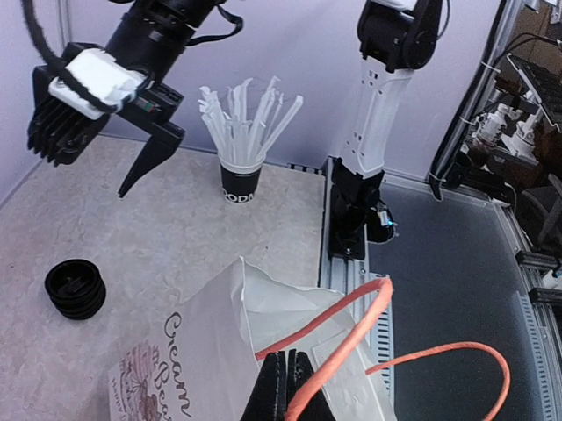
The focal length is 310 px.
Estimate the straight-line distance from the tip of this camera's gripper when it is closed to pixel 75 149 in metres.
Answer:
0.14

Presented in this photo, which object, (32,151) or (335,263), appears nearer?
(335,263)

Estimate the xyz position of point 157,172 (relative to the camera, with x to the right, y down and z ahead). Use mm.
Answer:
(-276, -86, 650)

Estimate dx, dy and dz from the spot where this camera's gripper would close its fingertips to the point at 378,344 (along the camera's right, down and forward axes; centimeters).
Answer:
(15.1, 15.8, 34.5)

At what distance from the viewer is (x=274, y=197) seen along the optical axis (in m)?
0.65

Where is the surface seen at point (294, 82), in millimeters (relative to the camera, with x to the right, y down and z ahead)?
(28, -287, 654)

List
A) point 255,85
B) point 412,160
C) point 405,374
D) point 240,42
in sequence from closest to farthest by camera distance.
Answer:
point 405,374
point 240,42
point 255,85
point 412,160

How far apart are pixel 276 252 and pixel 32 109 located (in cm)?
68.8

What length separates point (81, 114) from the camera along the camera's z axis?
137 mm

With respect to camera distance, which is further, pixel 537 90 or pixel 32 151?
pixel 32 151

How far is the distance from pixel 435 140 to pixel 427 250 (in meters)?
0.28

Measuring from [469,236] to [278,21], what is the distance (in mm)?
645

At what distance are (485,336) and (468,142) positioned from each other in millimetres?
590

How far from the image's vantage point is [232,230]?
0.57 m

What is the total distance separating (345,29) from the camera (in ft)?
1.82

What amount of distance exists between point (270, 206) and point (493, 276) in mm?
516

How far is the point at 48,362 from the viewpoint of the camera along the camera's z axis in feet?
1.07

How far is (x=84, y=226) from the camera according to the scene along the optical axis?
513 millimetres

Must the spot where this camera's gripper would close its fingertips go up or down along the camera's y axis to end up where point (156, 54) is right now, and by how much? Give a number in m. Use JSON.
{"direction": "up", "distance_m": 0.161}

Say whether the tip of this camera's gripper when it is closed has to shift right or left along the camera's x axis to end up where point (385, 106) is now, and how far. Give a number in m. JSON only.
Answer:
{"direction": "right", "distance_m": 0.140}

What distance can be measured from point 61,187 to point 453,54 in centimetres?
91.0

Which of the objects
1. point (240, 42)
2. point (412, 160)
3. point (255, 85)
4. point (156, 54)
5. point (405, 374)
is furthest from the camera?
point (412, 160)

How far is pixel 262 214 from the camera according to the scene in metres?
0.61

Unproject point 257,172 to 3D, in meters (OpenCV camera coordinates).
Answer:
(-0.044, -0.070, 0.559)

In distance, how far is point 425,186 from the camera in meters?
0.75

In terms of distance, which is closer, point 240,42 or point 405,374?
point 405,374

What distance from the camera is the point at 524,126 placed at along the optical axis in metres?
0.95
